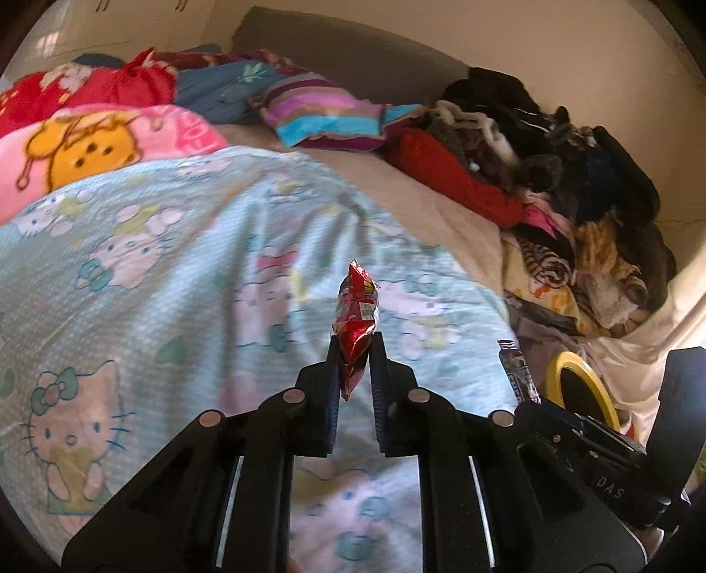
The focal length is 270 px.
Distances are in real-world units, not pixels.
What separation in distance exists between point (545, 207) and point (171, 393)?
1.07 meters

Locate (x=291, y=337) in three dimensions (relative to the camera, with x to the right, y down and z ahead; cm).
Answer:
(-4.9, 4.5, 21.0)

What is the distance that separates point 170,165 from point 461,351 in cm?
45.2

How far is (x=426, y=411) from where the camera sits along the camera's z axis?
67 mm

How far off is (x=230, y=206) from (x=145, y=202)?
0.364ft

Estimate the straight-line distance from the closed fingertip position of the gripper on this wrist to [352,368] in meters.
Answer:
0.03

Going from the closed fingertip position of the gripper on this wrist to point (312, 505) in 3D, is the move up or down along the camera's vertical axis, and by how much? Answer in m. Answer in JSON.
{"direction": "down", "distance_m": 0.101}

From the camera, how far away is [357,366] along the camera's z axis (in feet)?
0.35

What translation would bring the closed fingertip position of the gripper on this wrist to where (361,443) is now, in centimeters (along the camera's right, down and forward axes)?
(0.6, 8.0, 3.7)

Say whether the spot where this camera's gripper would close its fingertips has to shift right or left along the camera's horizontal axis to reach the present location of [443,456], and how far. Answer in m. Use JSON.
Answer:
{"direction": "right", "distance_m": 0.021}

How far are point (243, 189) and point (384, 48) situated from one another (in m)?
1.46

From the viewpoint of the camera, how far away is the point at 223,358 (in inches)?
6.82

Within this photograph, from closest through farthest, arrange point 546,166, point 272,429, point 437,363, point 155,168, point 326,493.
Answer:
point 272,429 → point 326,493 → point 437,363 → point 155,168 → point 546,166

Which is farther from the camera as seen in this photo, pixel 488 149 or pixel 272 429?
pixel 488 149

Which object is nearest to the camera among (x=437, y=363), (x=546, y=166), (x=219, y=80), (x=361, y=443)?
(x=361, y=443)

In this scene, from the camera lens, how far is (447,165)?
0.73m

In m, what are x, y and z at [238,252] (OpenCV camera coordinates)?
(-0.111, -0.028, 0.248)

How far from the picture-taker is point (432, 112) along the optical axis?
30.16 inches

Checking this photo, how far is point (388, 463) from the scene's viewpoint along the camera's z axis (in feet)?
0.53

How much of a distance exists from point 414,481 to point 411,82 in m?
1.58

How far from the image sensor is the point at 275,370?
0.19 m

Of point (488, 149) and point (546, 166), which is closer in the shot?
point (546, 166)

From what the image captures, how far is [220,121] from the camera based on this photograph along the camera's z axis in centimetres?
56.2

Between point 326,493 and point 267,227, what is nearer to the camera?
point 326,493

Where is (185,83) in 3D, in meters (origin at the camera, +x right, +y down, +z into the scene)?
(-0.396, -0.466, 0.419)

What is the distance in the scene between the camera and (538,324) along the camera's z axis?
783 mm

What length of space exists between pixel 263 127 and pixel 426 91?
991 millimetres
